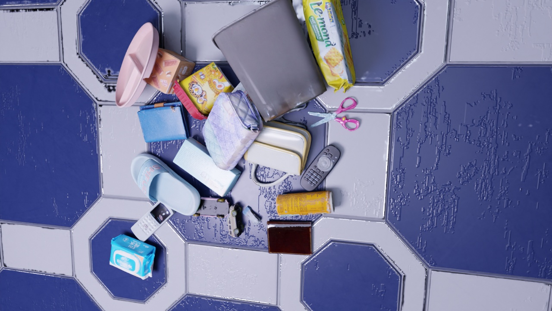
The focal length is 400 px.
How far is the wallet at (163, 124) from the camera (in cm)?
109.2
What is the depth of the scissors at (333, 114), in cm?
99.5
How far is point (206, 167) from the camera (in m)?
1.047
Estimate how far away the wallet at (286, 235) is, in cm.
106.7
